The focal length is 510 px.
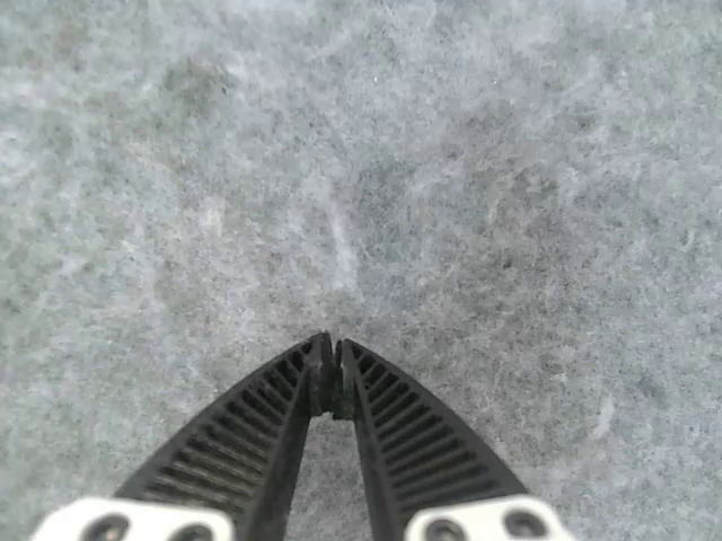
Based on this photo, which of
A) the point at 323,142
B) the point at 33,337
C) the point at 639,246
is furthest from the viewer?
the point at 639,246

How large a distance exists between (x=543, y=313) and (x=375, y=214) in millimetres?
60

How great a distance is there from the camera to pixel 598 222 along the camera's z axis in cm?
16.4

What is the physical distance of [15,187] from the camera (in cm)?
12.2

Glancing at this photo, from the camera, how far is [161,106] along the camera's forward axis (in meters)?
0.132

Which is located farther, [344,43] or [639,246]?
[639,246]

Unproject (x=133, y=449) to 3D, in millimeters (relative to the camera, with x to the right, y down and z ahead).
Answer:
(-58, 44, 125)

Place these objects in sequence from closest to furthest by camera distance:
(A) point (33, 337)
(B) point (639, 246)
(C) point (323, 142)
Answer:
1. (A) point (33, 337)
2. (C) point (323, 142)
3. (B) point (639, 246)

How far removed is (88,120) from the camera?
0.417 feet

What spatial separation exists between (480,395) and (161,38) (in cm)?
13.1

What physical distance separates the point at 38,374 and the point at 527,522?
0.112 metres

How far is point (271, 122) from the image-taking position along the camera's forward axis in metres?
0.139

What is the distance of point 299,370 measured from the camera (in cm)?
12.1

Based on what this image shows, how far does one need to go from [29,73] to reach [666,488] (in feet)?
0.713

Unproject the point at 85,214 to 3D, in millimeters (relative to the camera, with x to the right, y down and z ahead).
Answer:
(-71, -14, 126)

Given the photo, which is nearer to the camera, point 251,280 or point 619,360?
point 251,280

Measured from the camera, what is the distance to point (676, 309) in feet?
0.555

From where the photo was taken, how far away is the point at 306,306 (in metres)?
0.138

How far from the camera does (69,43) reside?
0.417 ft

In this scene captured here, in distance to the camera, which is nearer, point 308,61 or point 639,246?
point 308,61

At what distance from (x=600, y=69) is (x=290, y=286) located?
124 millimetres

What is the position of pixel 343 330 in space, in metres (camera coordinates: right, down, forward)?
(-0.008, 0.017, 0.140)

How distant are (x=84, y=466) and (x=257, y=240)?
68mm
